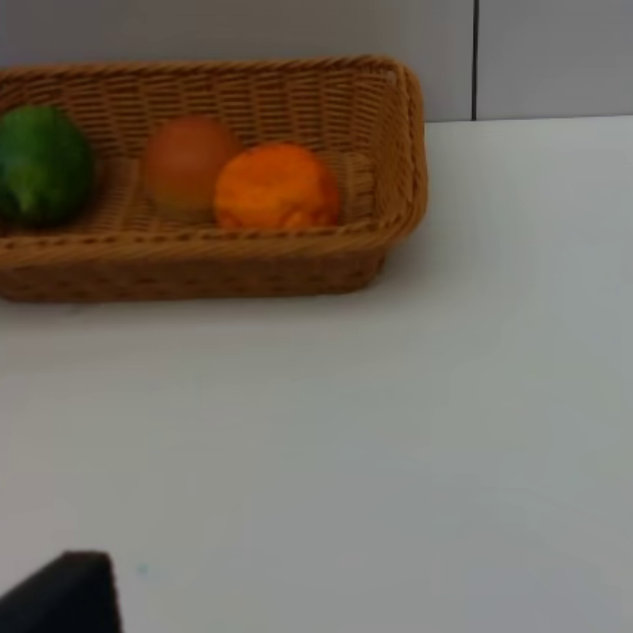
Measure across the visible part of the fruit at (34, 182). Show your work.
True span ≈ 7.4 cm
Opposite edges: (34, 105), (34, 225)
Apparent span = 225 - 105 = 120 px
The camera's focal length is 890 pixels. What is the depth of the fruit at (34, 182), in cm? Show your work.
Depth = focal length * true span / apparent span = 890 * 7.4 / 120 = 54.9 cm
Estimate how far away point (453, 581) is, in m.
0.41
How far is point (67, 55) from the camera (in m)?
0.62
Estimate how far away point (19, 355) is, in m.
0.52
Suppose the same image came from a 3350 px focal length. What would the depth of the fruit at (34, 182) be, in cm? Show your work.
Depth = focal length * true span / apparent span = 3350 * 7.4 / 120 = 206.6 cm
